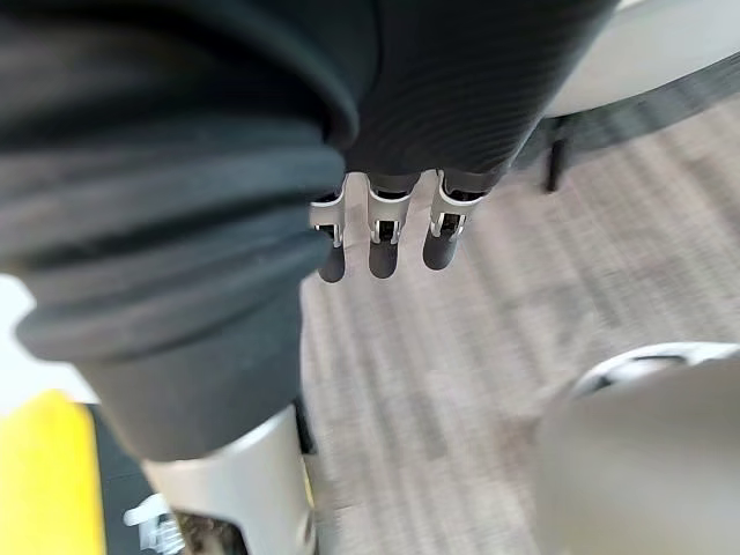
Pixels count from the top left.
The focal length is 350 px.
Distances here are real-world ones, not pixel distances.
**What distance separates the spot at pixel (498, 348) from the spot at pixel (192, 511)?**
around 54.8 cm

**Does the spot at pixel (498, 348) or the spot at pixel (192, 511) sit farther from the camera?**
the spot at pixel (498, 348)

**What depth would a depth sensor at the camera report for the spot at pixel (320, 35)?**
around 4.4 cm

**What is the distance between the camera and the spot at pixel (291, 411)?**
around 7.0 cm

